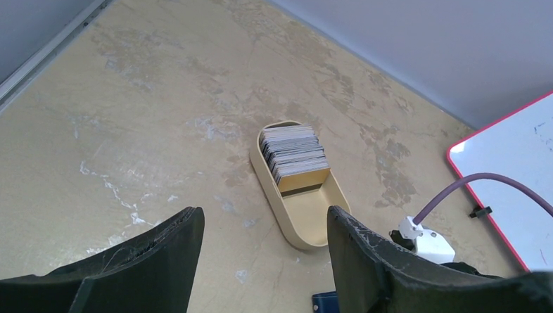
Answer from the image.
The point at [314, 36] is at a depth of 65.0cm.
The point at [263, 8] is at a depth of 62.3cm.
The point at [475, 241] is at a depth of 58.5cm.
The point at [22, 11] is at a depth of 38.9cm.
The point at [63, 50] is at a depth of 41.6cm.
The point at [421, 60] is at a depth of 69.4cm.
